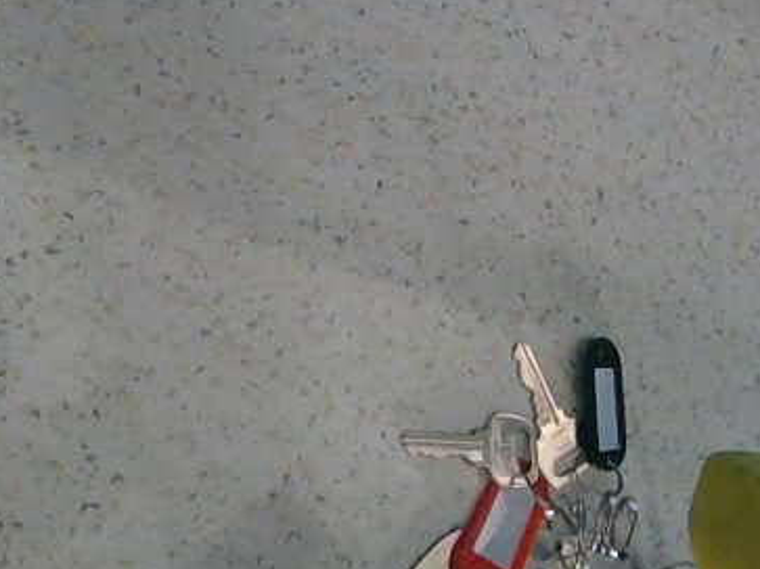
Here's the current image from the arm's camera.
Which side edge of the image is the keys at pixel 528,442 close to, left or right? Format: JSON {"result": "right"}
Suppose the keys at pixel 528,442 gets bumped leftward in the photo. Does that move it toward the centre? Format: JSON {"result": "yes"}
